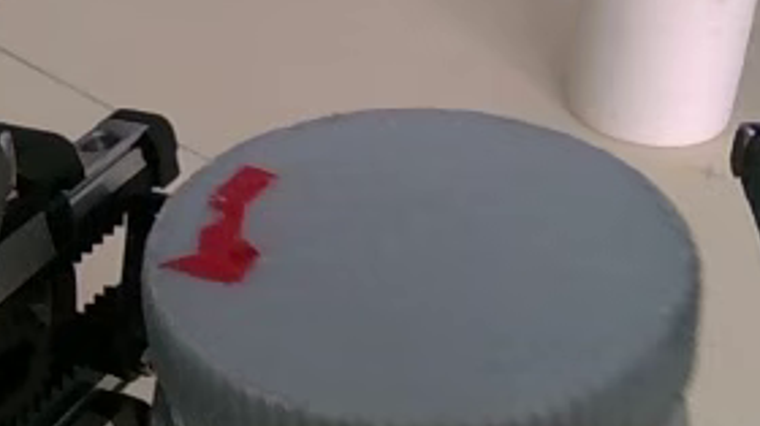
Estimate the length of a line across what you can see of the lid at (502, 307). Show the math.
True size: about 4.3 cm
Edge pixels: (147, 307), (696, 307)
Size in the image = 696 - 147 = 549 px
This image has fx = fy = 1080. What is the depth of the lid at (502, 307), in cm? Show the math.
Distance = focal length * true size / size in the image = 1080 * 4.3 / 549 = 8.5 cm
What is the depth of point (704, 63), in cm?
48.7
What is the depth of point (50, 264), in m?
0.15
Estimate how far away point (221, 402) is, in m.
0.08
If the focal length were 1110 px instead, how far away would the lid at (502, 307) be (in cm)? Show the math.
Distance = focal length * true size / size in the image = 1110 * 4.3 / 549 = 8.7 cm
